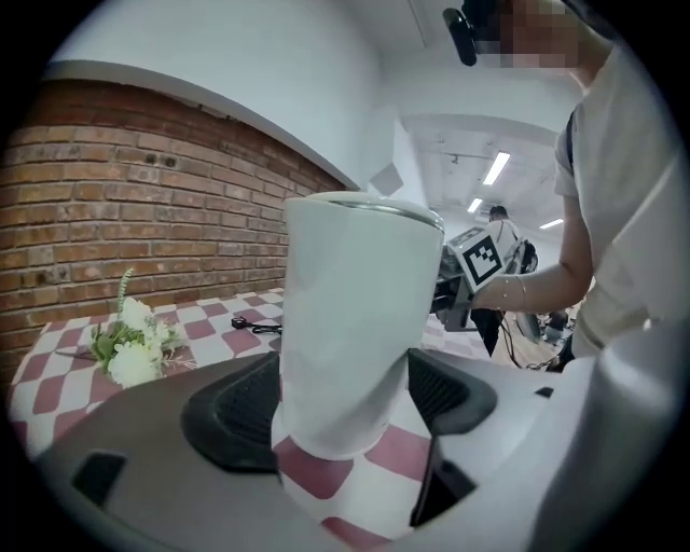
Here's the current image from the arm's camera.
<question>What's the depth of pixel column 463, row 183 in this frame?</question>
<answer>308.1 cm from the camera.</answer>
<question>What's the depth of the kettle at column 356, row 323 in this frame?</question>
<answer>7.0 cm from the camera.</answer>
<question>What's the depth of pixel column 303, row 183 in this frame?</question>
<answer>81.6 cm from the camera.</answer>
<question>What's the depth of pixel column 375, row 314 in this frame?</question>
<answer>7.0 cm from the camera.</answer>
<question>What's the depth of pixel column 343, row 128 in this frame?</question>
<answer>77.0 cm from the camera.</answer>
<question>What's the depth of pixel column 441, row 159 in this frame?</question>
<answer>245.1 cm from the camera.</answer>
